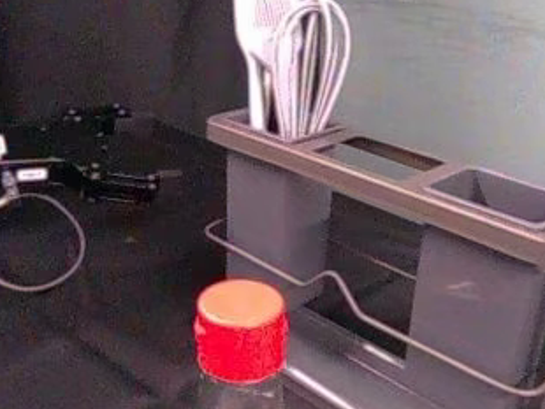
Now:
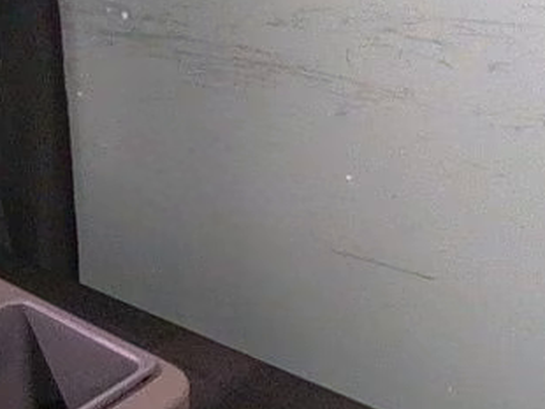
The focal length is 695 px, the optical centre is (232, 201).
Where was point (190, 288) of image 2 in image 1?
hidden
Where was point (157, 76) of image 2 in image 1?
[407, 39]
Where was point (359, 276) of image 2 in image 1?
out of view
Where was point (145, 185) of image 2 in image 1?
[384, 135]
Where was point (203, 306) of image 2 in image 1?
hidden
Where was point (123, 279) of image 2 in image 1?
hidden
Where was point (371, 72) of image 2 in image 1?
out of view
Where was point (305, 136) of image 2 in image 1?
out of view
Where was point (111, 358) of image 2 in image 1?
out of view
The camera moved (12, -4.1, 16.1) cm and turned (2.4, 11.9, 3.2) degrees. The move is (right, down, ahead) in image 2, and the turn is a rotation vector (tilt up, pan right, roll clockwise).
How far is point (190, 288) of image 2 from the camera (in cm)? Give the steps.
Match in image 1: hidden, so can't triangulate
Depth: about 93.7 cm
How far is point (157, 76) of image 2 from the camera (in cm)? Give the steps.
Match in image 1: (407, 39)
Lens distortion: small
Without the rotation = (407, 39) rotated by (-2.4, -11.9, -3.2) degrees = (250, 68)
Disparity in x = 250 - 157 = 93 px
Pixels from centre = 250 - 232 = 18 px
Depth = (focal length * move right - pixels from centre * move ahead) / disparity = (695 * 12 - 18 * 16.1) / 93 = (8340 - 289.8) / 93 = 8050.2 / 93 = 86.6 cm
